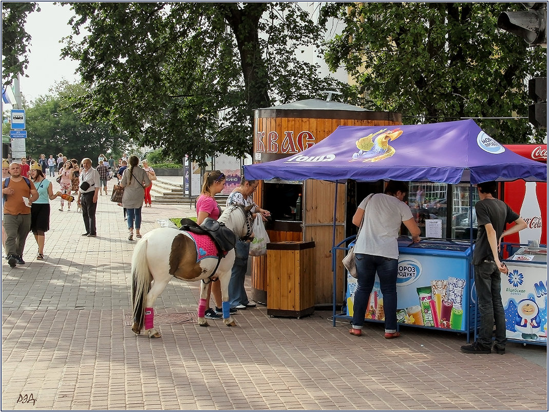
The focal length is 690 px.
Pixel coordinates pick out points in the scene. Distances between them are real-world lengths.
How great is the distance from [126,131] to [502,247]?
10117 mm

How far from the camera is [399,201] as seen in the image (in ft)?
26.2

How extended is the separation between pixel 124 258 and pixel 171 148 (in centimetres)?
291

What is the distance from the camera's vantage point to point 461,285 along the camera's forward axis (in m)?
7.86

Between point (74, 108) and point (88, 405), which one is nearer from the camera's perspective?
point (88, 405)

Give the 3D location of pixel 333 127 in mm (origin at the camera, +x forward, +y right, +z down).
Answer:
(9805, 834, -1119)

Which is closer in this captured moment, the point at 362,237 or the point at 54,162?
the point at 362,237

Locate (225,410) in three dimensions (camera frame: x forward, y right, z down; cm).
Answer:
(533, -38, 158)

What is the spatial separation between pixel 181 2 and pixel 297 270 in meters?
8.44

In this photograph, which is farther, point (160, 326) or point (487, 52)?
point (487, 52)

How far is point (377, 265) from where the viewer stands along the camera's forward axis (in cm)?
801

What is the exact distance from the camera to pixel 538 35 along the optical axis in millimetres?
6094

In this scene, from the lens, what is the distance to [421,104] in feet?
54.4

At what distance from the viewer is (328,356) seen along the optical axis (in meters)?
7.12

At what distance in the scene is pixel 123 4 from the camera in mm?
14109

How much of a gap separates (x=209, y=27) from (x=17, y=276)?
24.3ft

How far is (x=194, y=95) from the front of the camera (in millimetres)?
15883

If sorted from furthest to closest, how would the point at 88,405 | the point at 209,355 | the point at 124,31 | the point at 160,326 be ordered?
the point at 124,31 > the point at 160,326 > the point at 209,355 > the point at 88,405

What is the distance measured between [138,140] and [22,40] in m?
4.16

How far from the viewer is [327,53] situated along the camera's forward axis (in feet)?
60.0

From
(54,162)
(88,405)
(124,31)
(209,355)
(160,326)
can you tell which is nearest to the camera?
(88,405)

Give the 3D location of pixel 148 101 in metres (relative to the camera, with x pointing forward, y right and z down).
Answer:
(15.37, -2.81, -2.33)

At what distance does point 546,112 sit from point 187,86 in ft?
38.2
